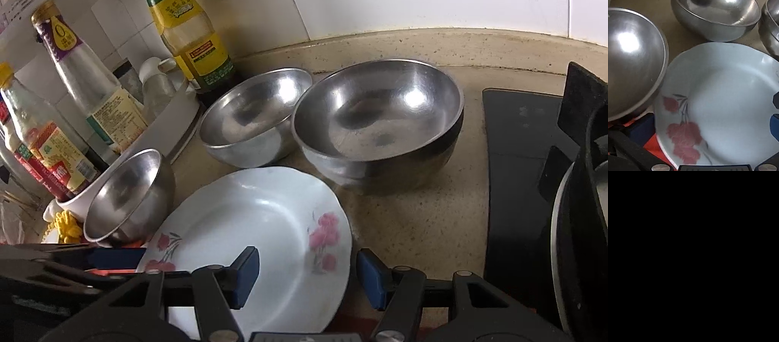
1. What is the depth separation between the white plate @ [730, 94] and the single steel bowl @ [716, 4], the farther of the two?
4.4 centimeters
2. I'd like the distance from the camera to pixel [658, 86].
12.8 centimeters
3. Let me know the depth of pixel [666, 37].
22.0 centimeters
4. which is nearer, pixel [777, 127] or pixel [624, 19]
Pixel [777, 127]
